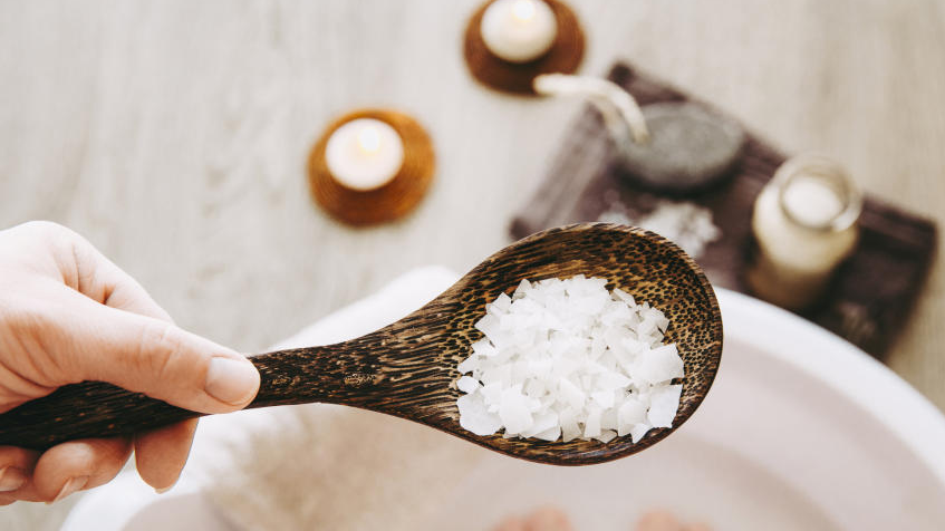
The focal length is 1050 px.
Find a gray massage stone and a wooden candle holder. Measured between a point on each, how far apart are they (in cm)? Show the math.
Gray massage stone: pixel (681, 147), depth ≈ 73.2 cm
Wooden candle holder: pixel (384, 194), depth ≈ 77.2 cm
Gap in the image plane ≈ 21.5 cm
Depth gap = 77.2 - 73.2 = 4.0 cm
Total distance = sqrt(gap in the image plane^2 + depth gap^2) = sqrt(21.5^2 + 4.0^2) = 21.9 cm
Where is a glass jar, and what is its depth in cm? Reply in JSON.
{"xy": [802, 230], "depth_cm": 65.2}
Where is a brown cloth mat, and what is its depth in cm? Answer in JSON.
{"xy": [727, 223], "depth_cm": 73.4}
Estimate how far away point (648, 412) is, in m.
0.513
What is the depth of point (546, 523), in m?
0.753
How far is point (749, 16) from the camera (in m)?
0.802
